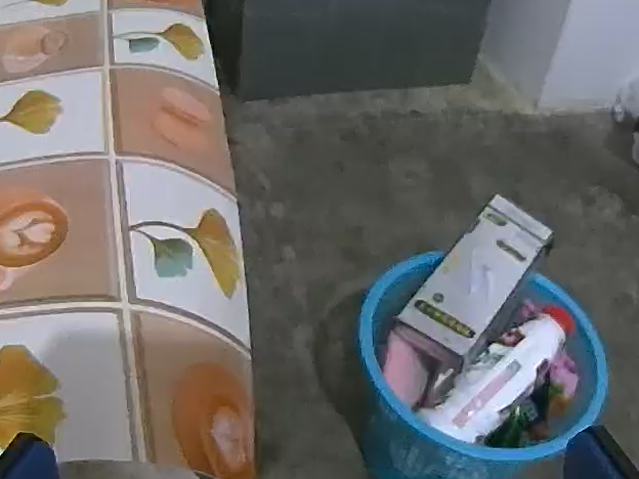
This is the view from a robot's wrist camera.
To find the blue trash basket seen at (x=435, y=473) in a copy of this photo rotated 180 degrees, should you look on the left or right? Answer: left
Would a person facing the camera need to reach to their right to get the box seen at (x=458, y=311)? Answer: no
